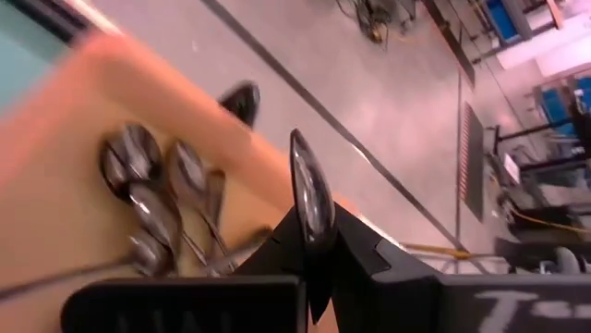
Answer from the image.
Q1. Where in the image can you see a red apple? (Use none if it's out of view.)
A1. none

